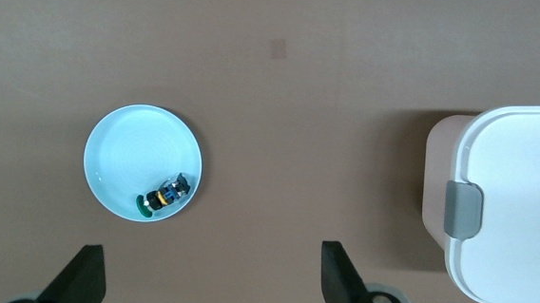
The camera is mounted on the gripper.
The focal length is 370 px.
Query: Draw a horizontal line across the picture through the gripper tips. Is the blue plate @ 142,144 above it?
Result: Yes.
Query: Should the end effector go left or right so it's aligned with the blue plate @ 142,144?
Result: Left.
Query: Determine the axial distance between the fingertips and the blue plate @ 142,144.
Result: 41.6 cm.
